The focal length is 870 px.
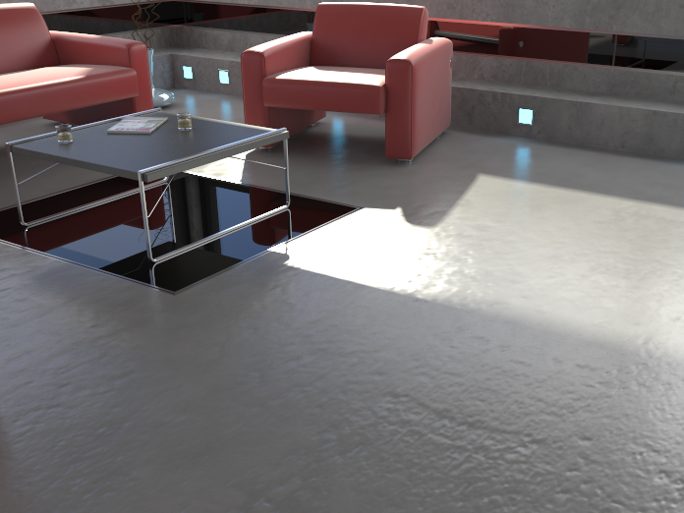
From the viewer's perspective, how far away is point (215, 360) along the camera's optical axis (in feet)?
10.4

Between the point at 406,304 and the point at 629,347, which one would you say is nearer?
the point at 629,347

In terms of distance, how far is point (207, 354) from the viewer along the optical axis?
3.21 m

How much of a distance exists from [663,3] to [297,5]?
312 centimetres

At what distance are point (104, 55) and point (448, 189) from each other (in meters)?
2.67

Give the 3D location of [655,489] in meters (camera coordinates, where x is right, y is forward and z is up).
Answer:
(0.88, 2.37, -0.66)

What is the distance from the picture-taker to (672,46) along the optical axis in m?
5.85

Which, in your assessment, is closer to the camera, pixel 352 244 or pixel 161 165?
pixel 161 165

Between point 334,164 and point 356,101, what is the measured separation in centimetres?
43

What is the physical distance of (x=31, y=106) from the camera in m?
5.41

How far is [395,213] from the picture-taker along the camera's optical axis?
4689mm

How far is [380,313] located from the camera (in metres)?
3.50

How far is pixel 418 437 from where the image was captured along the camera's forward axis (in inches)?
104

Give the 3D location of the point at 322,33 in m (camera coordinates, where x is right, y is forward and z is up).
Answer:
(-0.13, 6.29, 1.57)

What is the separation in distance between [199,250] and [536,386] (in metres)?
1.93

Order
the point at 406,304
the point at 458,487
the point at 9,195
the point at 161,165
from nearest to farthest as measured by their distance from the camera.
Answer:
the point at 458,487 < the point at 406,304 < the point at 161,165 < the point at 9,195

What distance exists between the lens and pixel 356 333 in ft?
11.0

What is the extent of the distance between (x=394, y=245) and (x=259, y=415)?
5.34 ft

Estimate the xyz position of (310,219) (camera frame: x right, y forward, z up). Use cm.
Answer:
(-17, 463, 19)

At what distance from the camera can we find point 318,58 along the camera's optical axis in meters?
6.32

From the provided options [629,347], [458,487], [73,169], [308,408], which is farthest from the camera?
[73,169]

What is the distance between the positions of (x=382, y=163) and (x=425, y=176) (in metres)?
0.39
